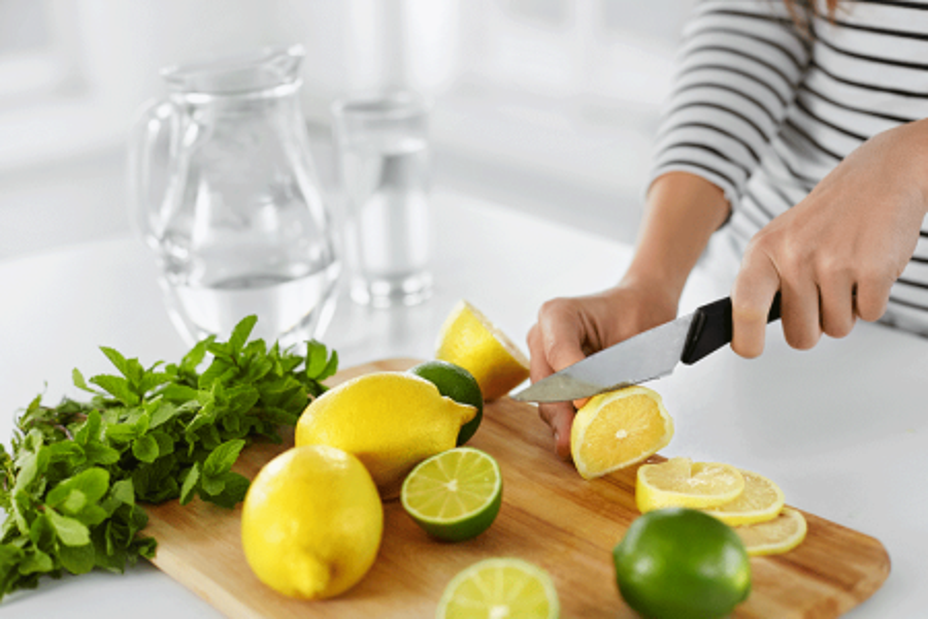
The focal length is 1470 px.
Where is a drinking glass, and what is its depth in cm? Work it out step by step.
Pixel: (386, 197)
Opposite edges: (380, 95), (392, 304)
Apparent size = √((392 - 380)² + (304 - 95)²) = 209 px
Actual size ≈ 16.4 cm
Depth = focal length × actual size / apparent size = 1470 × 16.4 / 209 = 115.3 cm
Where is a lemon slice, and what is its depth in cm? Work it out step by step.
Pixel: (687, 485)
Opposite edges: (636, 487), (743, 481)
Apparent size = √((743 - 636)² + (487 - 481)²) = 107 px
Actual size ≈ 5.9 cm
Depth = focal length × actual size / apparent size = 1470 × 5.9 / 107 = 81.1 cm
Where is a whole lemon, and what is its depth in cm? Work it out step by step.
Pixel: (384, 424)
Opposite edges: (297, 424), (473, 417)
Apparent size = √((473 - 297)² + (424 - 417)²) = 176 px
Actual size ≈ 9.8 cm
Depth = focal length × actual size / apparent size = 1470 × 9.8 / 176 = 81.9 cm
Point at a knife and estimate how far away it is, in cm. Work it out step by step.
Pixel: (642, 355)
Opposite edges: (514, 399), (778, 302)
Apparent size = √((778 - 514)² + (399 - 302)²) = 281 px
Actual size ≈ 16.5 cm
Depth = focal length × actual size / apparent size = 1470 × 16.5 / 281 = 86.3 cm
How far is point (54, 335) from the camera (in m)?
1.113
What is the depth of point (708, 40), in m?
1.129
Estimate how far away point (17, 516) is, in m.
0.768
